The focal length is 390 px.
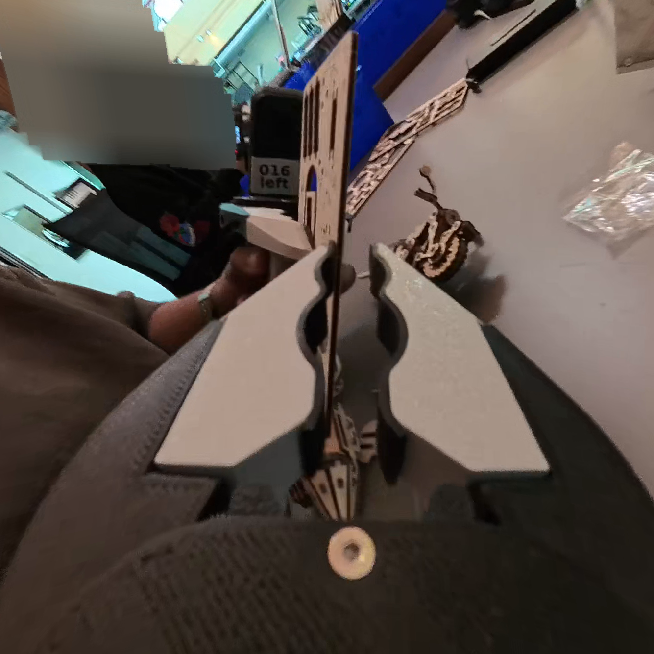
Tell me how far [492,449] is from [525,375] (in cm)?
2.0

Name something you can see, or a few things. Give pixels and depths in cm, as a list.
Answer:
- crumpled plastic bag [632,192]: 20.9 cm

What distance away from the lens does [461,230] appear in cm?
25.1

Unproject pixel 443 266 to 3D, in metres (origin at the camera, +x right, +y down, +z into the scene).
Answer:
(0.078, -0.041, 0.252)

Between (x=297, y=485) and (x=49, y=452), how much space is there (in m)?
0.164

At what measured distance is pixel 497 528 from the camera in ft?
0.179

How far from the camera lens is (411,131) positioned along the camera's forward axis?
1.773ft

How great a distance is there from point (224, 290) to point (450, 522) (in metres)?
0.288

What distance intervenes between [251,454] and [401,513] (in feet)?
0.573

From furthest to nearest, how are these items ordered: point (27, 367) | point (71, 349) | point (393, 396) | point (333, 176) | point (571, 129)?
point (71, 349)
point (27, 367)
point (571, 129)
point (333, 176)
point (393, 396)

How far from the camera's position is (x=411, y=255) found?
0.937 ft

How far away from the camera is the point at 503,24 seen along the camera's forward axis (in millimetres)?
523

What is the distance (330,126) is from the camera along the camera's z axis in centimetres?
15.4

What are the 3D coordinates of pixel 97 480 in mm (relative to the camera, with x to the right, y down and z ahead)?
(-35, 23, 68)

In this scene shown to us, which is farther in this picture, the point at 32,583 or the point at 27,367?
the point at 27,367

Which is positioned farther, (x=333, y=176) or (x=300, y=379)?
(x=333, y=176)

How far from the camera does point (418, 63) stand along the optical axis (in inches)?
29.76

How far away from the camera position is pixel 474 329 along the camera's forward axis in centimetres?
9.1
